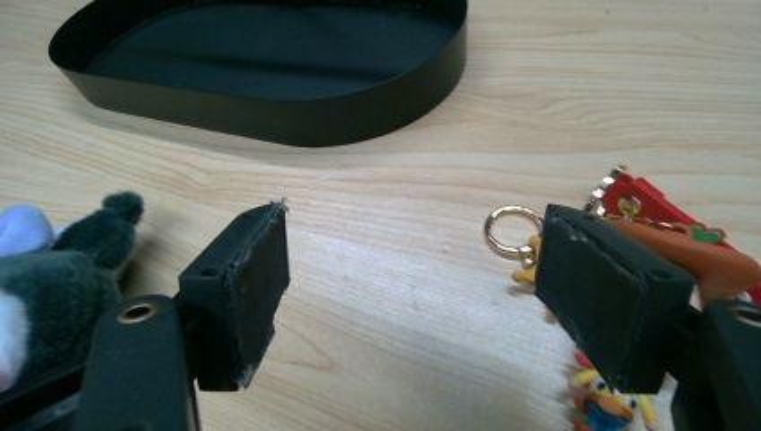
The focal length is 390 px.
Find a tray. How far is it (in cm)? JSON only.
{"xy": [306, 74], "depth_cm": 24.6}
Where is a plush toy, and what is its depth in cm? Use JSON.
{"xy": [60, 288], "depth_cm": 12.3}
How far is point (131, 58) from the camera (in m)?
0.298
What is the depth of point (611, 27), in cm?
23.1
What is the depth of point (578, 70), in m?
0.211
